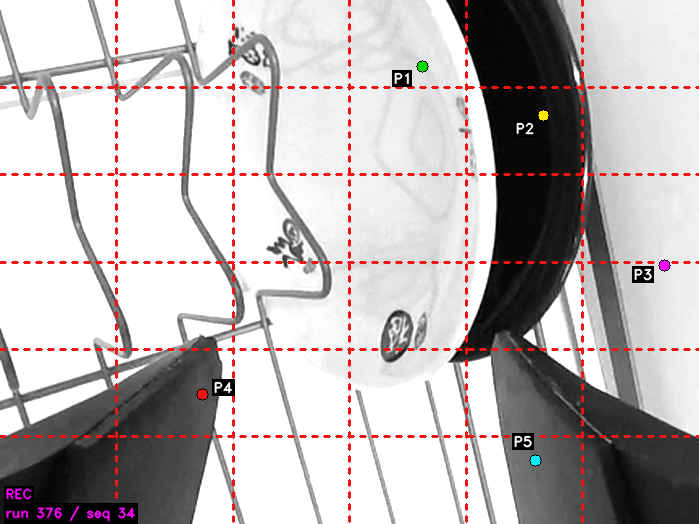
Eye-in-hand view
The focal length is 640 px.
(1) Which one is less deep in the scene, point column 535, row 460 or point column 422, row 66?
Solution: Point column 535, row 460.
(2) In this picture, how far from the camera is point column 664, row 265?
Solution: About 0.310 m.
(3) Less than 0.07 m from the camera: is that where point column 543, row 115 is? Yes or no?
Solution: No.
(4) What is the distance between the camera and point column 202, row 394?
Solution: About 0.134 m.
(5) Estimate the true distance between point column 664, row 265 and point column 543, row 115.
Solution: About 0.192 m.
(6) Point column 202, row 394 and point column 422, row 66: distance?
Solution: About 0.093 m.
